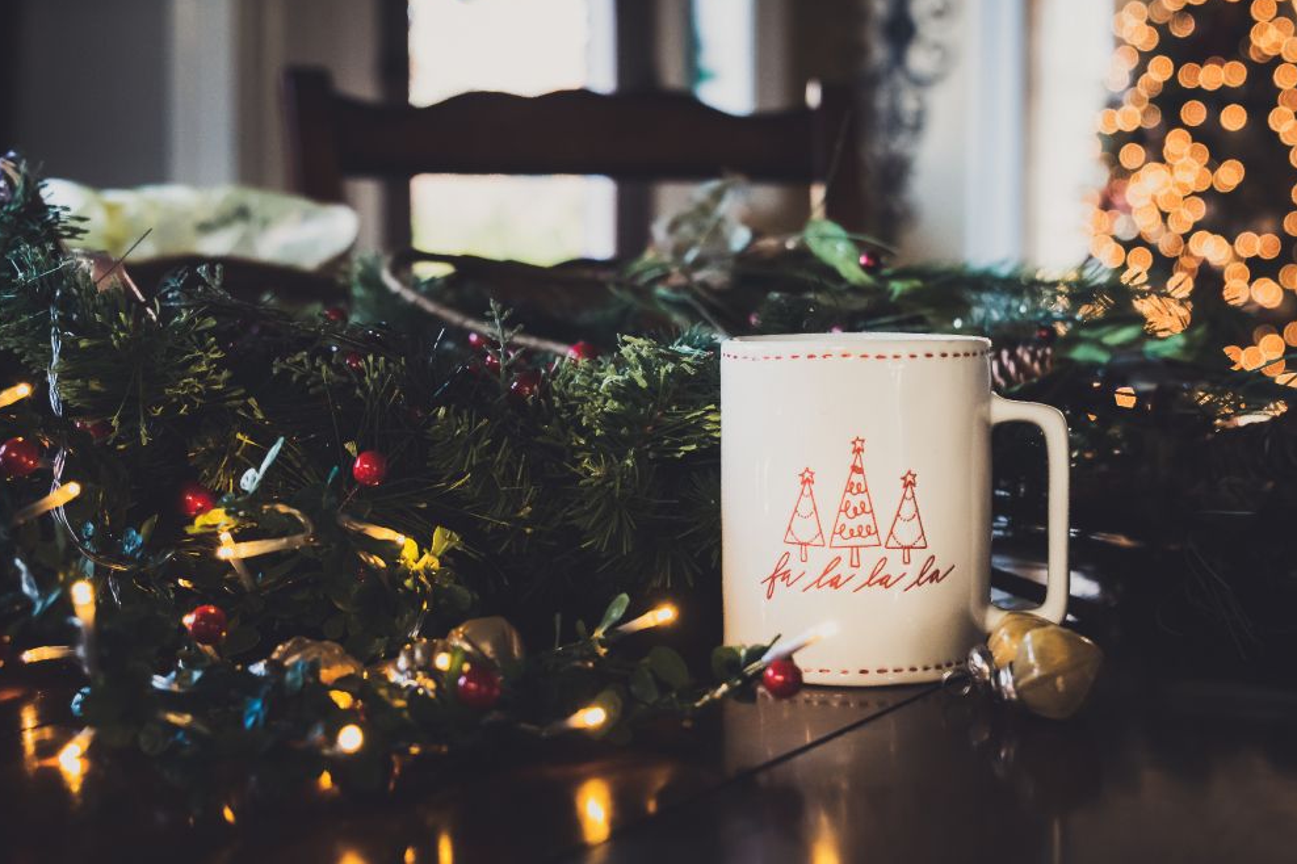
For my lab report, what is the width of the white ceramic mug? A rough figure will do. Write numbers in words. Eleven centimetres
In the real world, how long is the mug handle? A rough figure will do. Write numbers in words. Seven centimetres
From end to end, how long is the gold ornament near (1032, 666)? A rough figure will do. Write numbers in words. Five centimetres
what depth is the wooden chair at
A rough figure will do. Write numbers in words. One hundred seventy-nine centimetres
